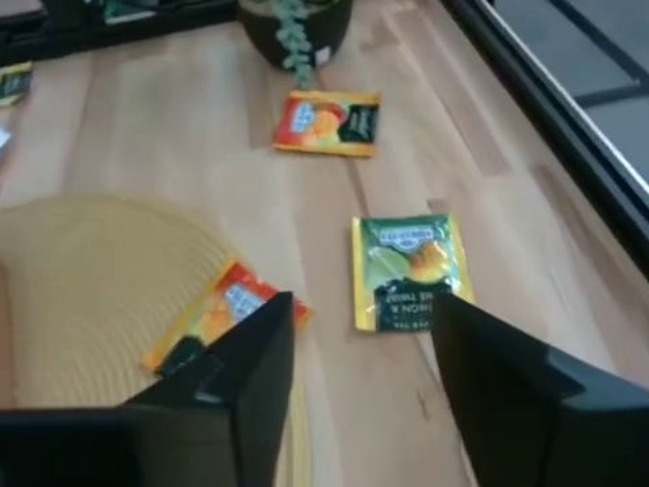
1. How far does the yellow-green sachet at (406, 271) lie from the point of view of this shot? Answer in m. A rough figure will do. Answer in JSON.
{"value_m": 0.25}
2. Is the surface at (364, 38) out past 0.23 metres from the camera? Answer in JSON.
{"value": true}
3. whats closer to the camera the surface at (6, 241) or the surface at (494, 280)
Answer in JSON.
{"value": "surface at (494, 280)"}
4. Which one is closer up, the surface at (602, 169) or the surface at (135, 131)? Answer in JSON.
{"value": "surface at (602, 169)"}
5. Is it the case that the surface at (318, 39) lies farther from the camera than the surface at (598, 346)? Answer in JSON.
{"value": true}
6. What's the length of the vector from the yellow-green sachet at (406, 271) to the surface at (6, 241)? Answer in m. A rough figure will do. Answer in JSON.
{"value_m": 0.27}
